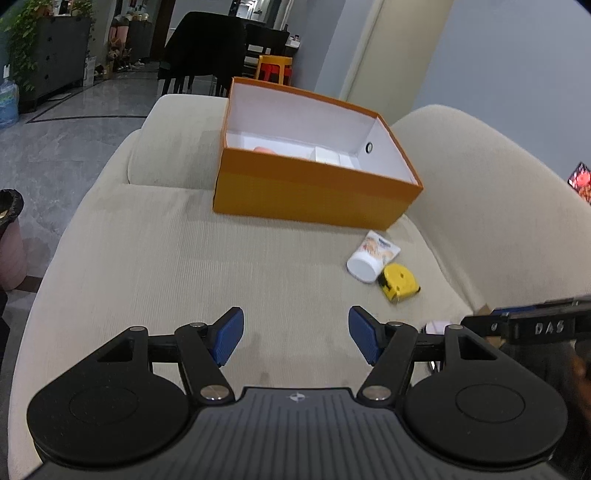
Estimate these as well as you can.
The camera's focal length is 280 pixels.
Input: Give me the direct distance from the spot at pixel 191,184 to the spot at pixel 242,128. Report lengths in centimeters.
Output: 15.0
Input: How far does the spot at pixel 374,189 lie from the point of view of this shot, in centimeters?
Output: 38.6
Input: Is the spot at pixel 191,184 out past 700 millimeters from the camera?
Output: no
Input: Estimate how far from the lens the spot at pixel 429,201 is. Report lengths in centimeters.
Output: 56.7
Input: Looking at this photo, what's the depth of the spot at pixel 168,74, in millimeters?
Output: 1680
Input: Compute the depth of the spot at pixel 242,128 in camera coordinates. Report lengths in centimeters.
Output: 49.6
